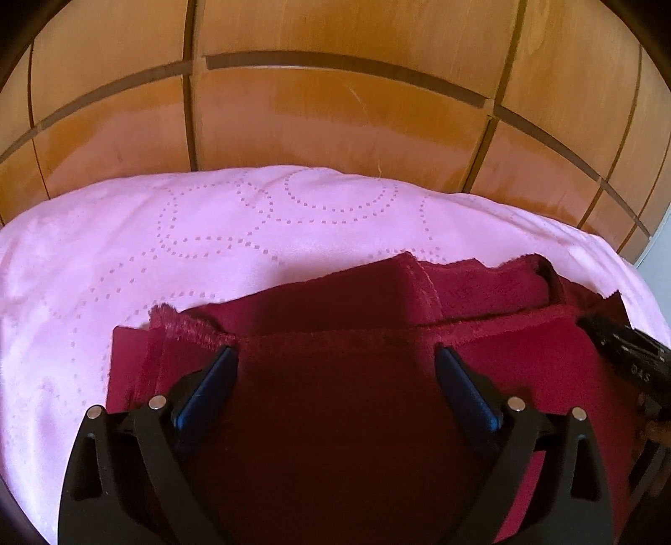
Say the depth of point column 329, row 154. Report lengths in centimeters. Answer in JSON. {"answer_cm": 28.5}
Locate the dark red garment and estimate the distance from the camera (centimeters). Answer in JSON. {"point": [344, 419], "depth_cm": 10.3}
Which lies at a shorter distance from the camera: point column 383, row 285 or point column 451, row 153? Answer in JSON. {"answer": "point column 383, row 285"}
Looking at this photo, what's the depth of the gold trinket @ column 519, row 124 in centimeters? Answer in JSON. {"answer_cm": null}
